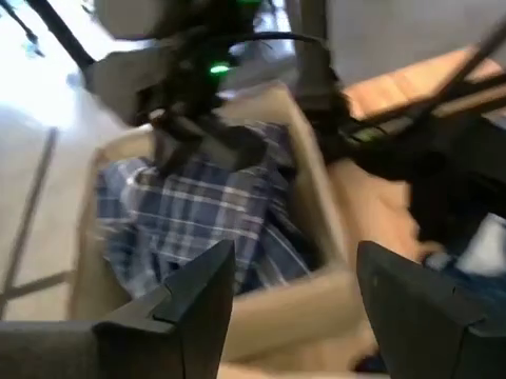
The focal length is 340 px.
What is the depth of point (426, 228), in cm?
47.8
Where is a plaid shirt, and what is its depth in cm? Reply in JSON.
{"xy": [167, 217], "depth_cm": 36.8}
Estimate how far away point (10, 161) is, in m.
2.463
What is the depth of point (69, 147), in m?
2.339
